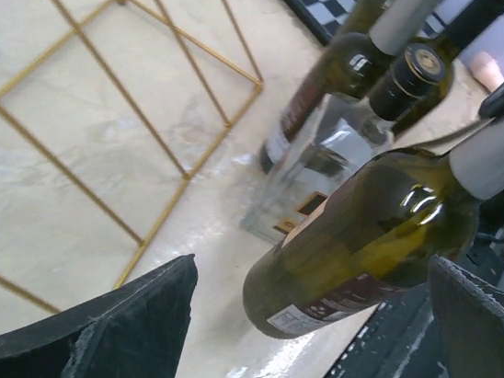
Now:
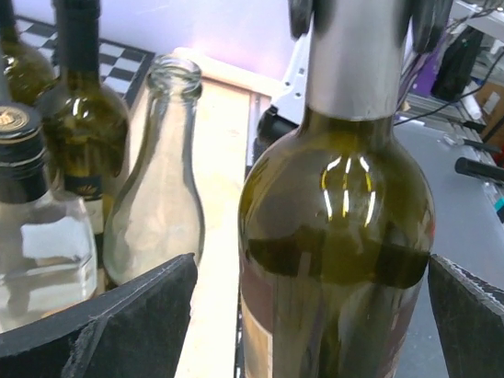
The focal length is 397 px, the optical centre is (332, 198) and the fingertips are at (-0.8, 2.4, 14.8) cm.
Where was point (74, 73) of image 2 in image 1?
[447, 41]
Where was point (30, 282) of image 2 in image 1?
[311, 159]
